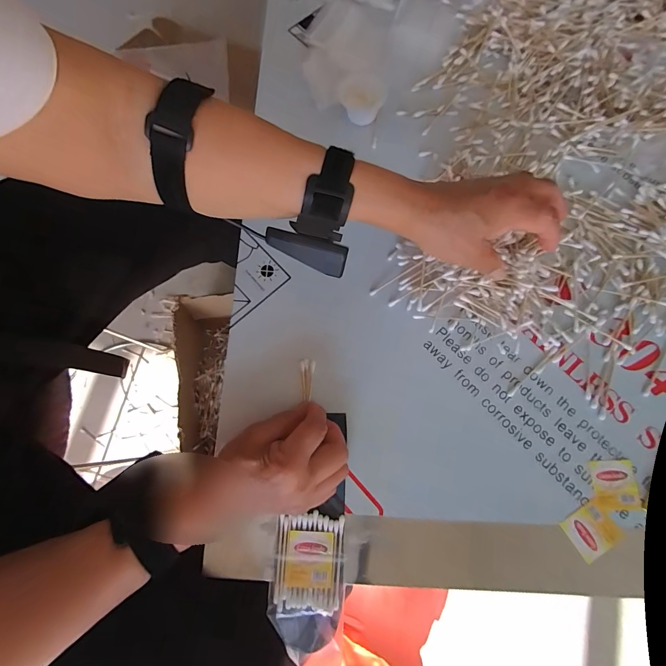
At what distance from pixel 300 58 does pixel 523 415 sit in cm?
49.2

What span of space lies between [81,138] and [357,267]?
0.813 ft

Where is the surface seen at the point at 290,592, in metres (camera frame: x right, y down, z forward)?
(-0.036, 0.223, 0.307)

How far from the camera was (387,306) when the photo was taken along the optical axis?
377 millimetres

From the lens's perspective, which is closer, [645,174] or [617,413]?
[617,413]

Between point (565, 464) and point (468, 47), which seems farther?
point (468, 47)

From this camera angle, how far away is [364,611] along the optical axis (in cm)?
68.4

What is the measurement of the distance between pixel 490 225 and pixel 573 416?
216 millimetres

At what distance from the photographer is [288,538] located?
0.32 meters

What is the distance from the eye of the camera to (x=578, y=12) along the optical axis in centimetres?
44.6

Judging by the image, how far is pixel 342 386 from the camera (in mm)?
375

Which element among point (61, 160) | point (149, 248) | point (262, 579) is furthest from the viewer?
point (149, 248)

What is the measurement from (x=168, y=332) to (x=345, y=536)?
2.210 feet

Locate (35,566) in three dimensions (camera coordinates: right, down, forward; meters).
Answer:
(-0.202, 0.158, 0.242)

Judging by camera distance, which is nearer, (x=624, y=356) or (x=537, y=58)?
(x=624, y=356)

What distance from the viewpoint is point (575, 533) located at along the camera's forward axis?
0.33 m

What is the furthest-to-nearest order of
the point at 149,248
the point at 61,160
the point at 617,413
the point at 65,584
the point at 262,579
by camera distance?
the point at 149,248 → the point at 617,413 → the point at 262,579 → the point at 65,584 → the point at 61,160

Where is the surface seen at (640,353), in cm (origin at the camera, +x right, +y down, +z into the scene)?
(31.2, 2.1, 36.3)

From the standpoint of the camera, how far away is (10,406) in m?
0.32

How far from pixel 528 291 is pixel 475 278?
0.05m

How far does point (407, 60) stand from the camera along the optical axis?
43.9 cm

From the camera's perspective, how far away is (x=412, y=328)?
0.37m

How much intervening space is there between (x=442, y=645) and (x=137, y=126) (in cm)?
93.7
